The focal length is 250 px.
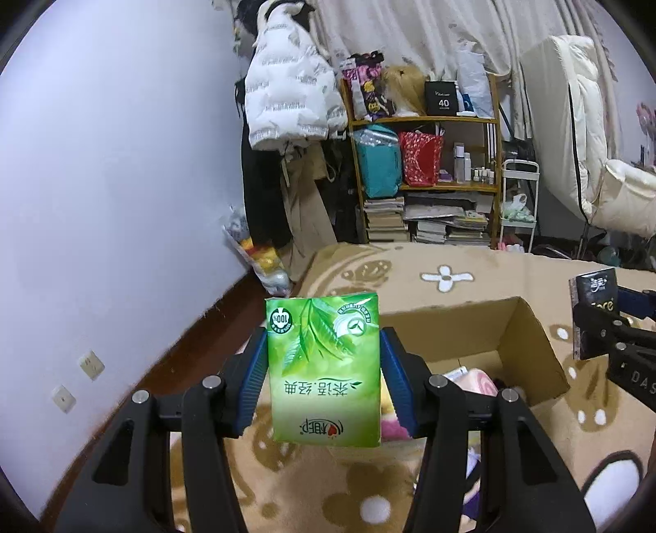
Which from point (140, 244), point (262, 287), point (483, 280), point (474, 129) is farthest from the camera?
point (262, 287)

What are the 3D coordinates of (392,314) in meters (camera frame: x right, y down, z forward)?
(0.076, 0.052, 0.274)

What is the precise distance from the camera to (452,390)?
0.066 m

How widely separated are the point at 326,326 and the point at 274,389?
3.8 centimetres

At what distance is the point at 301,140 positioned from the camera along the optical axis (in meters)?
0.944

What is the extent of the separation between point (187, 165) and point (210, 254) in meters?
0.438

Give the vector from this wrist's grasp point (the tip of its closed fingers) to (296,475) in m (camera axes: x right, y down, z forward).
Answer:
(-0.032, 0.207, 0.089)

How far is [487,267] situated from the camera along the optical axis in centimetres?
47.9

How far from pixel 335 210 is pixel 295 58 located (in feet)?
2.525

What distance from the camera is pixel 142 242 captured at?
0.799 meters

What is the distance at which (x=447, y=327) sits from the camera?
280mm

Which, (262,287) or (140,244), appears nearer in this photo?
(140,244)

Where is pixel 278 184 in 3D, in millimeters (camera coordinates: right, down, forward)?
(-198, -358, 1039)

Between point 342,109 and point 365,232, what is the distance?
610 mm

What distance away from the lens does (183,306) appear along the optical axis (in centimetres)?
100.8

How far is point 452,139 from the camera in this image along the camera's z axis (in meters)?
1.058

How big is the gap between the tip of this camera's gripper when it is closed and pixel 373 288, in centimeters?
39.5

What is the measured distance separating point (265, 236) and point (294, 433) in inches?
42.46

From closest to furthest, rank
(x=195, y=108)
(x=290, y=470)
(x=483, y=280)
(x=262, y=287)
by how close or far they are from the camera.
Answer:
(x=290, y=470) → (x=483, y=280) → (x=195, y=108) → (x=262, y=287)

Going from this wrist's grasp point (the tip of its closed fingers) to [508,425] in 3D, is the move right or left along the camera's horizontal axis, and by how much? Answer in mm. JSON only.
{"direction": "right", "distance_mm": 52}

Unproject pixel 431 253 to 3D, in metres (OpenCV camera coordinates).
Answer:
(0.261, -0.036, 0.580)

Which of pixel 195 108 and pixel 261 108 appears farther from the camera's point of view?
pixel 195 108

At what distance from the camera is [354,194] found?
1.235 metres

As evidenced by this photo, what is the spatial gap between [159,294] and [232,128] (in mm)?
889

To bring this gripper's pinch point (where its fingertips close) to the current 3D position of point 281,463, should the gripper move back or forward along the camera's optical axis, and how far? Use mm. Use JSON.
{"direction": "forward", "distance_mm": 111}

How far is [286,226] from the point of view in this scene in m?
1.145

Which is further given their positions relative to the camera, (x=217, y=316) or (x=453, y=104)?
(x=217, y=316)
